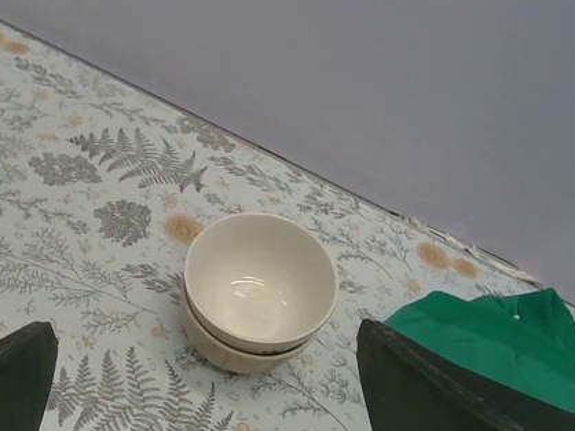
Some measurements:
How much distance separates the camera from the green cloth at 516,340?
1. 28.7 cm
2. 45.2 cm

2

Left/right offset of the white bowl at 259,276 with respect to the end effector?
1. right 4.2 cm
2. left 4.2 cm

1

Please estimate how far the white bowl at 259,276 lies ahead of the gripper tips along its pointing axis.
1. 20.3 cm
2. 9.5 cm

1

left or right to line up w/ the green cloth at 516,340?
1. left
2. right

2

